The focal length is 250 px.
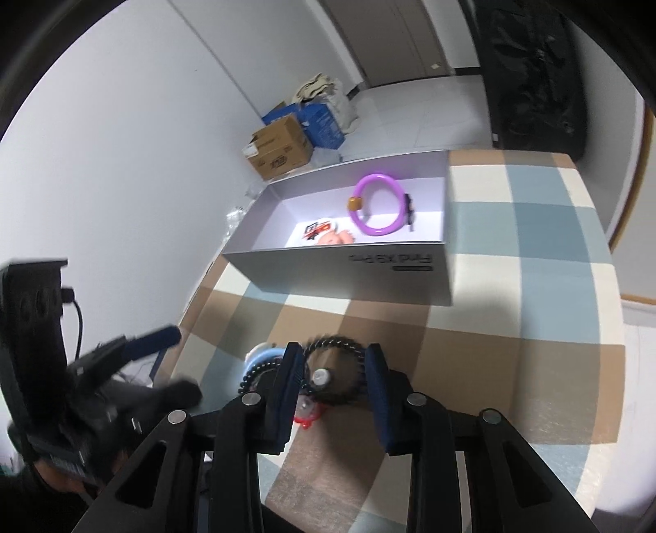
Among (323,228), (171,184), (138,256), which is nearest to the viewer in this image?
(323,228)

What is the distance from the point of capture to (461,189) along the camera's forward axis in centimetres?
20.8

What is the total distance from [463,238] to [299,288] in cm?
14.1

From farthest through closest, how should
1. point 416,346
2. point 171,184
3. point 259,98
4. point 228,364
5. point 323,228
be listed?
point 259,98, point 171,184, point 323,228, point 228,364, point 416,346

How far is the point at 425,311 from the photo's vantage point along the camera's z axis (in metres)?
0.163

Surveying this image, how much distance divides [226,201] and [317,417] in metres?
1.147

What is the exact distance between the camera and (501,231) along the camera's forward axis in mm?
166

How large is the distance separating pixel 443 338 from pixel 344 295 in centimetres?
8.1

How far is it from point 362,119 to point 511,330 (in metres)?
1.751

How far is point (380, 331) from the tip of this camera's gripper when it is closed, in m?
0.051

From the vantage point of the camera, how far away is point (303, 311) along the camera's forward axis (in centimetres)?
21.1

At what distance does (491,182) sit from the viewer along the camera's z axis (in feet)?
0.641

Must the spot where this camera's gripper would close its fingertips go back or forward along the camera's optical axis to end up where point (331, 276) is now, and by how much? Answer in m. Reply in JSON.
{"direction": "forward", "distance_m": 0.046}

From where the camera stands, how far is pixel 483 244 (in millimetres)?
168

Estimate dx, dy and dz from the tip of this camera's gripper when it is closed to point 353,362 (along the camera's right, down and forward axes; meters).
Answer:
(0.012, 0.016, 0.037)

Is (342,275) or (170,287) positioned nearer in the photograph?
(342,275)

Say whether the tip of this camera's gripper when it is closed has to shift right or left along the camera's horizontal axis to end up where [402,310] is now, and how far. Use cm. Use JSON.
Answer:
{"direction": "right", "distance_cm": 4.6}

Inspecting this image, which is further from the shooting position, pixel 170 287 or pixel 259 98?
pixel 259 98

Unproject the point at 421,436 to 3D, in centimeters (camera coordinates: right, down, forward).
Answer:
(2.5, 4.3, 6.0)

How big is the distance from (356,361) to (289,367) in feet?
0.253

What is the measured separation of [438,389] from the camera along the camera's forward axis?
0.131 m

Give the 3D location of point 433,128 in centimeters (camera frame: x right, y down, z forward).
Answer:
(50.9, -81.5, 105.7)

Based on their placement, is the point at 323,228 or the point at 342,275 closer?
the point at 342,275

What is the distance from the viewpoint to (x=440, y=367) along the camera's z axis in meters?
0.138

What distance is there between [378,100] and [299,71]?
666 mm

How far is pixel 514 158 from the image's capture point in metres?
0.196

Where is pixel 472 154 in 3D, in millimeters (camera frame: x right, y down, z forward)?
(155, -147, 228)
